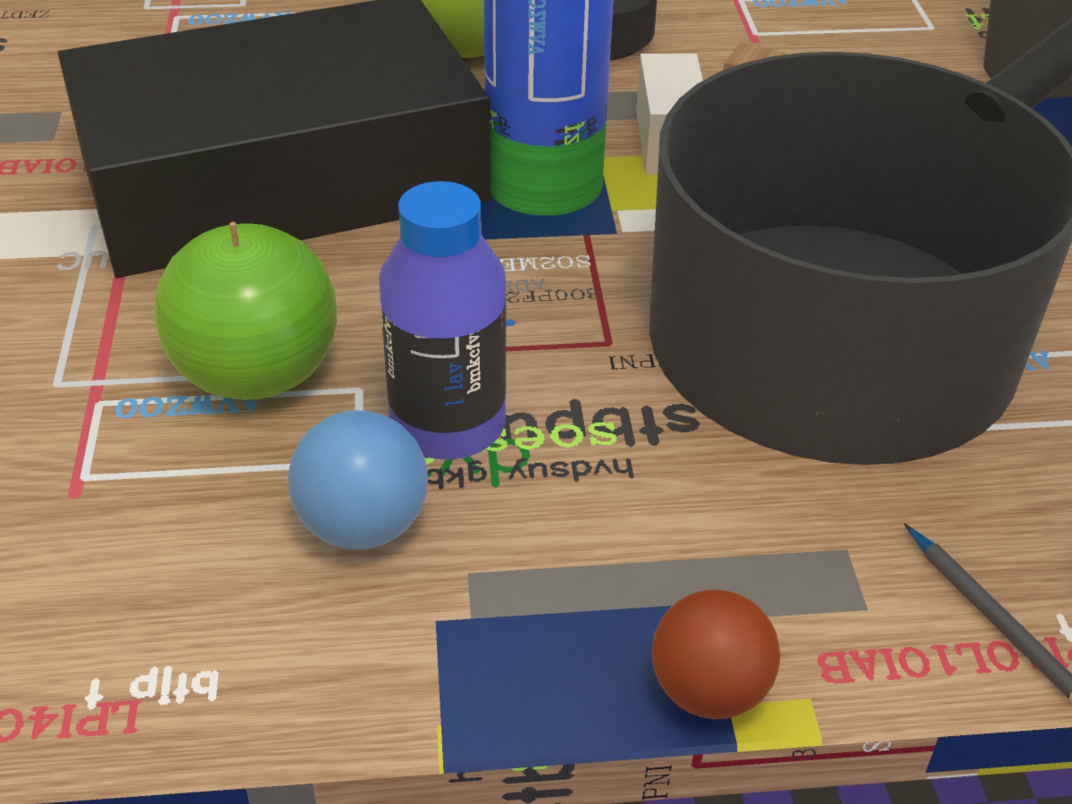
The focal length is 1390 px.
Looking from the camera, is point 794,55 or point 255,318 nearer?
point 255,318

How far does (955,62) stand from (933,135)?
206 millimetres

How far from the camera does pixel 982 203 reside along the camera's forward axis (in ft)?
2.070

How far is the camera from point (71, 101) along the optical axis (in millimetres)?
653

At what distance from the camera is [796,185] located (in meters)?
0.668

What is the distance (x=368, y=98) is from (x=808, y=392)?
0.846 ft

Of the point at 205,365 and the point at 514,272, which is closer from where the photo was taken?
the point at 205,365

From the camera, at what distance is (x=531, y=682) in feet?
1.592

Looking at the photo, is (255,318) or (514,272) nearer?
(255,318)

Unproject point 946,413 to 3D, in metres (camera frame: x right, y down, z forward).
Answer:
(0.163, 0.004, 0.554)

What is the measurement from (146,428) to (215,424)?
2.8cm

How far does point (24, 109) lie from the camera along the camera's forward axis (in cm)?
76.0

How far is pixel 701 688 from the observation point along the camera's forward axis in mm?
450

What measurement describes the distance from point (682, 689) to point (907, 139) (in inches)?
12.22

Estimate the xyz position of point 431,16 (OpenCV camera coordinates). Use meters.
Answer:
(-0.054, -0.199, 0.719)

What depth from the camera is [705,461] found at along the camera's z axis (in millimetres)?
567

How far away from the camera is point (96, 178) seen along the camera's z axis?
0.613m
